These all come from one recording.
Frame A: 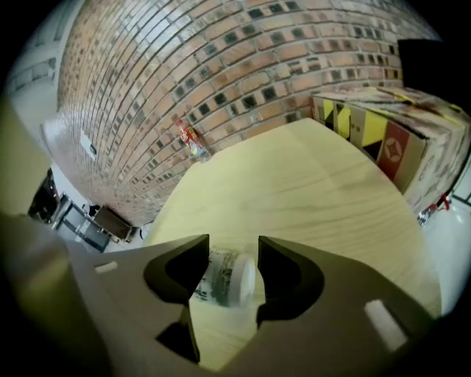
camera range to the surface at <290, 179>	18.0 cm.
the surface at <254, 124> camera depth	39.0 cm.
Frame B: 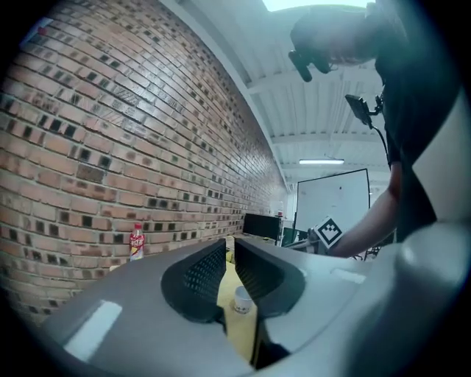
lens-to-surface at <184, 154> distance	57.7 cm.
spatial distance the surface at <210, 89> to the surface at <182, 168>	65.7 cm.
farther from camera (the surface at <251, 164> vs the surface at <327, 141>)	The surface at <327, 141>.
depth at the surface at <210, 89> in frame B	68.4 cm.
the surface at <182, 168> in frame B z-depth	57.6 cm.
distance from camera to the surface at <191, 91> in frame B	55.0 cm.
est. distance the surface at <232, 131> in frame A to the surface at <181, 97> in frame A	24.9 cm.
